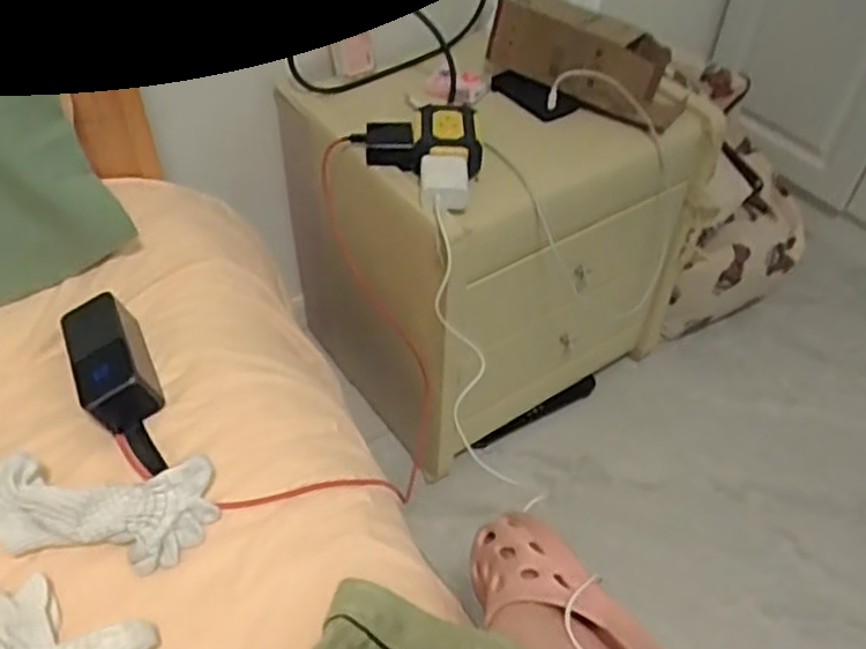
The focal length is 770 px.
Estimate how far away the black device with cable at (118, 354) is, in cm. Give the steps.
Opposite edges: (88, 300), (132, 425)
True span: about 11.8 cm
Span in the image = sqrt((132 - 88)^2 + (425 - 300)^2) = 133 px
Distance from the camera = focal length * true span / span in the image = 770 * 11.8 / 133 = 68.3 cm
